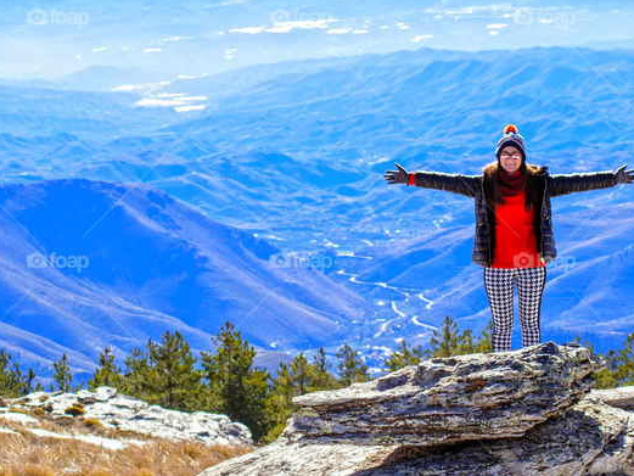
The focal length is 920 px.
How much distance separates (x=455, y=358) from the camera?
521 inches

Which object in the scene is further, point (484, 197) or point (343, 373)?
point (343, 373)

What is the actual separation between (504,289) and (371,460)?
358 cm

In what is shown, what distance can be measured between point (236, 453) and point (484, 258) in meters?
16.6

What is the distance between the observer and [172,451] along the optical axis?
2800 centimetres

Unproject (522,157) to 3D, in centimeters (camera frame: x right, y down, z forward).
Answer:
(318, -123, 1450)

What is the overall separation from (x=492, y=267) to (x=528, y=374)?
292 cm

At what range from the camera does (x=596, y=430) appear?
44.7 ft

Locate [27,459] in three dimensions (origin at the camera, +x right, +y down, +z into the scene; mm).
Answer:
(-7327, 5604, 22717)

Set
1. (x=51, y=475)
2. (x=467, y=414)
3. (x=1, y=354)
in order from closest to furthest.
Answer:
(x=467, y=414) → (x=51, y=475) → (x=1, y=354)

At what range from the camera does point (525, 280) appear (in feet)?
48.8

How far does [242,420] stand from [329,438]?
42.7 m

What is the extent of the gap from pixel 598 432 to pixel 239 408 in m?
43.4

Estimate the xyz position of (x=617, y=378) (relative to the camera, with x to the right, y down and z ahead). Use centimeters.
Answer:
(1602, 750, 4944)

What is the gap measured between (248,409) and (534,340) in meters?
41.5

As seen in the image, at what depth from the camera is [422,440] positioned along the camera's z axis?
41.6 feet

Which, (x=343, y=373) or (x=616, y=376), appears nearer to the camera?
(x=616, y=376)

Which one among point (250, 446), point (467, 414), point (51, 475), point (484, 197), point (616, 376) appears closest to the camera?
point (467, 414)

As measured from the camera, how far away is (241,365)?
183 feet

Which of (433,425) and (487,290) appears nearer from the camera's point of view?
(433,425)

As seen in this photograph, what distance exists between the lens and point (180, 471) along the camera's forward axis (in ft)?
76.4

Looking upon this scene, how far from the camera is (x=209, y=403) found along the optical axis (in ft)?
180

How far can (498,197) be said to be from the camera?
48.1ft
